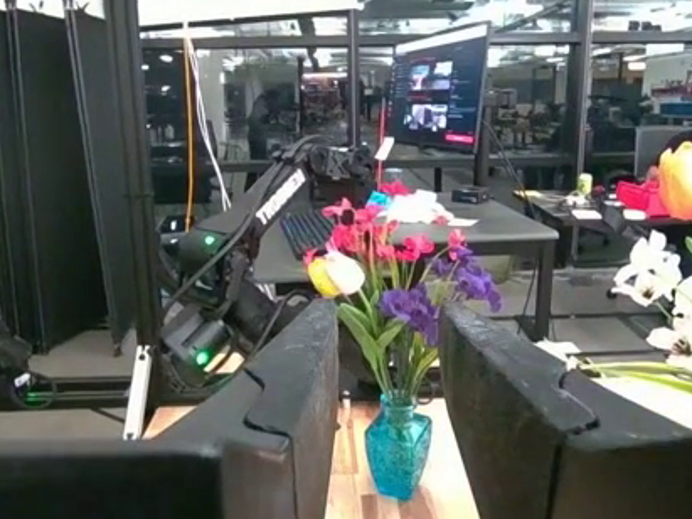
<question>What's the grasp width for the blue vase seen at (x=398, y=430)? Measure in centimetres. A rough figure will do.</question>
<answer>8</answer>
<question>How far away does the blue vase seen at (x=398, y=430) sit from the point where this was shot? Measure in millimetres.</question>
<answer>653</answer>
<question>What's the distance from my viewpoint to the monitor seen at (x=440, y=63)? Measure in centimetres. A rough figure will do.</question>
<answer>144</answer>
